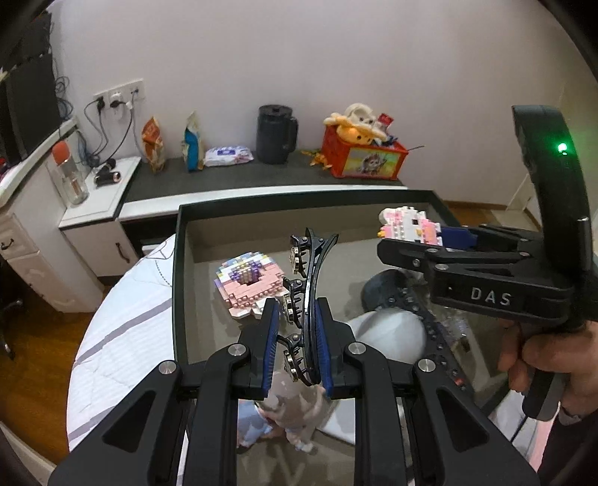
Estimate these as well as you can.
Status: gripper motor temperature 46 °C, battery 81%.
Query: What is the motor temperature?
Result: The gripper motor temperature is 46 °C.
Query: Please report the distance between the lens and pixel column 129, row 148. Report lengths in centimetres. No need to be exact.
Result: 77
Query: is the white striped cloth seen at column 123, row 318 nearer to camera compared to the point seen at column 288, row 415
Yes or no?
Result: no
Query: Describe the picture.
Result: A gripper holds a black hair clip over a dark-rimmed box of assorted items, while a second hand-held gripper on the right holds a pink and white block model.
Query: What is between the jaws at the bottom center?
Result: A black hair claw clip
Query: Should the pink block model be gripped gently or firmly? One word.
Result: Gently
